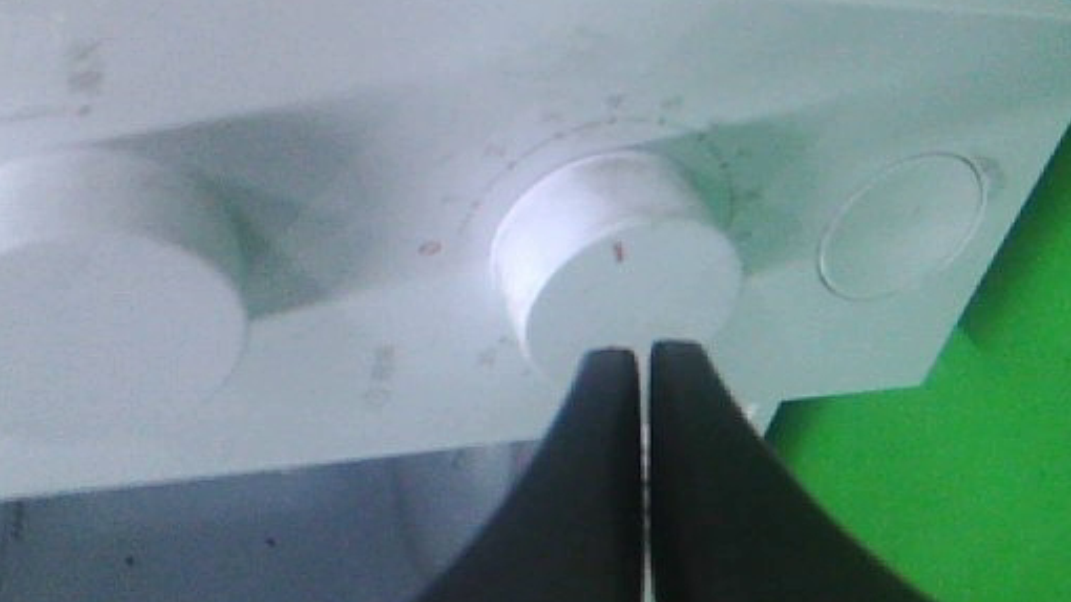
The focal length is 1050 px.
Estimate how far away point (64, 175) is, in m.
0.12
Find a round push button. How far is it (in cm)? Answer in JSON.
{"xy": [904, 227], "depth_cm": 18.6}
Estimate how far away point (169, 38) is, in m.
0.12
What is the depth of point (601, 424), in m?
0.10
